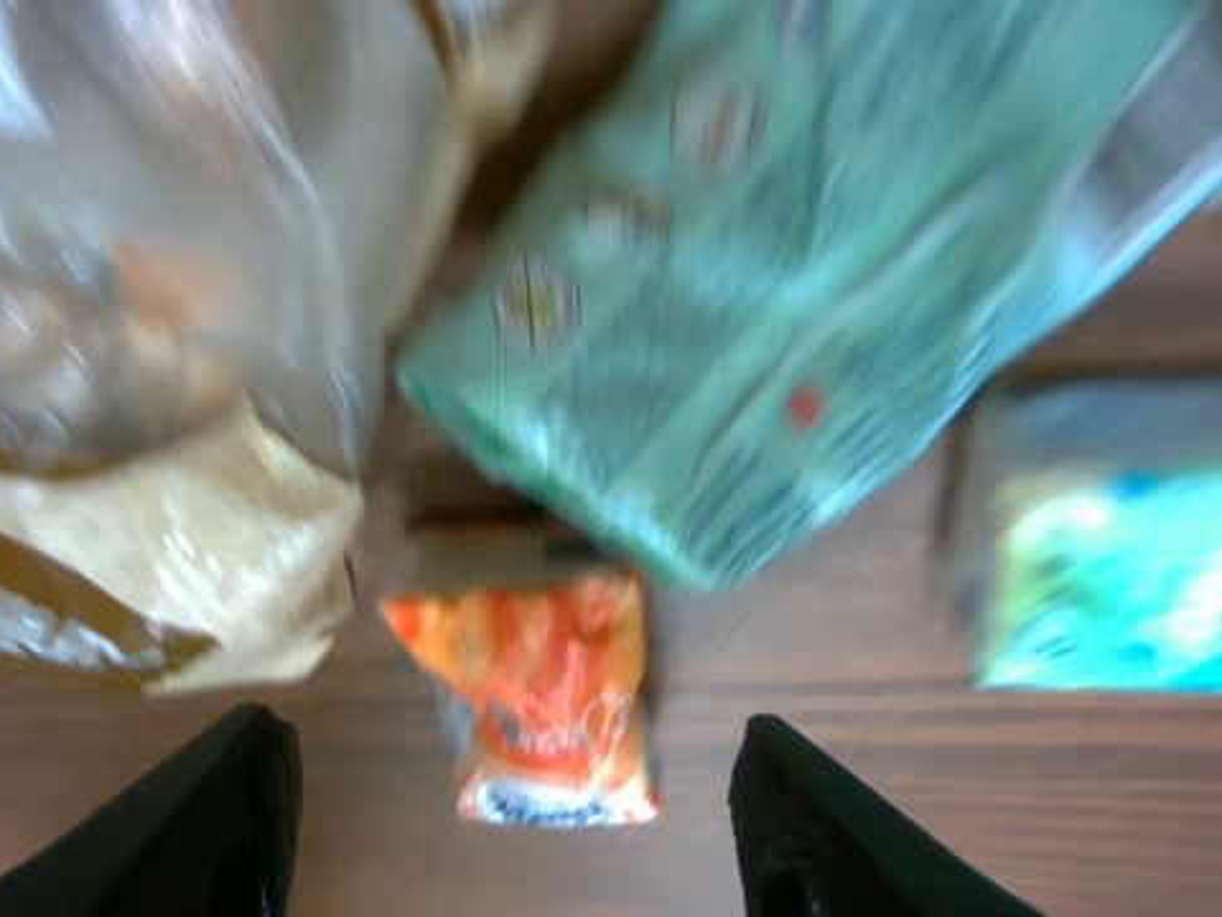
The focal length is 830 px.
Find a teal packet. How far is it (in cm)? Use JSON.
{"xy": [1136, 536], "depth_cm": 12.6}
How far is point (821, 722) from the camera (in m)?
0.20
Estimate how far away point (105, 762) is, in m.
0.28
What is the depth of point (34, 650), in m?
0.16
